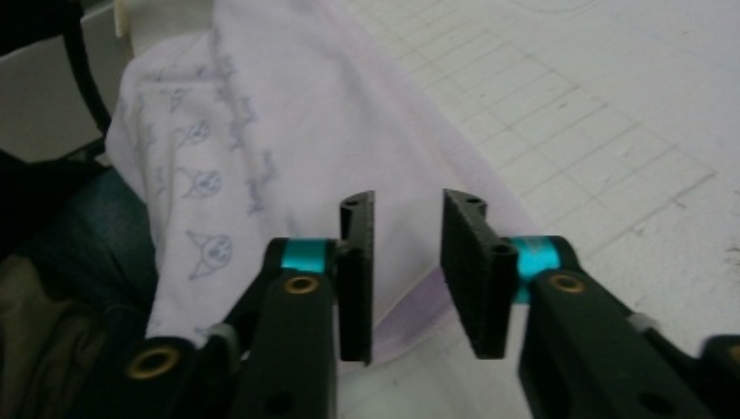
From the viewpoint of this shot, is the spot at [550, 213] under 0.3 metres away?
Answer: yes
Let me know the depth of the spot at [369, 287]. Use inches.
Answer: 3 inches
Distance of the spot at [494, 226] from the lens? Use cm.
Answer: 17 centimetres
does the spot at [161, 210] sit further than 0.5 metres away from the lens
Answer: no
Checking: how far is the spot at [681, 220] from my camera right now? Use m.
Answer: 0.16 metres
